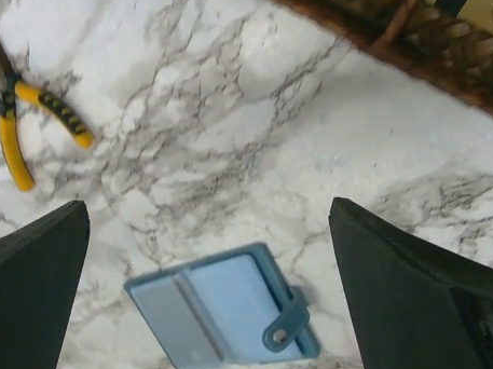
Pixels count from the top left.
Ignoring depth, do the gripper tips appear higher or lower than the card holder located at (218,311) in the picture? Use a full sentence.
In the picture, the gripper tips appear higher than the card holder located at (218,311).

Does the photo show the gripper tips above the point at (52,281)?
Yes.

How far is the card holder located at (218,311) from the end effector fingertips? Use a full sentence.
Measured at the fingertips, my distance to the card holder located at (218,311) is 23.4 cm.

